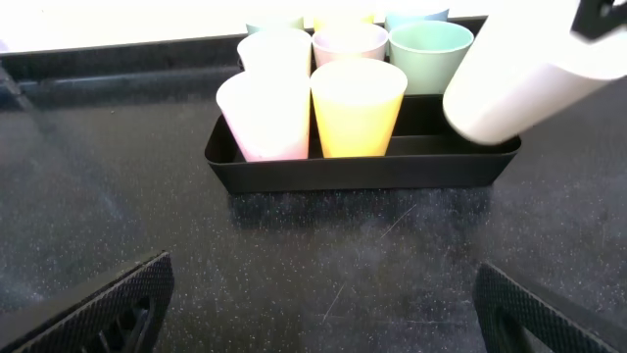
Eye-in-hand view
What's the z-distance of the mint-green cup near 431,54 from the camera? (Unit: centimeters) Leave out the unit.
28.8
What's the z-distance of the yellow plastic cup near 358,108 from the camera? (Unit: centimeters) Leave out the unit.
23.4
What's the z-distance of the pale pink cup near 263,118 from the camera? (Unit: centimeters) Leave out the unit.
23.8
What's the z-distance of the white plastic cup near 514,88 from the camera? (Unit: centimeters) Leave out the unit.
20.0
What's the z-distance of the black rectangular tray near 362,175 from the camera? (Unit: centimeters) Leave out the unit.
26.7
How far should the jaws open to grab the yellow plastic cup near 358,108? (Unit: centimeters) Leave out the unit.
6.8
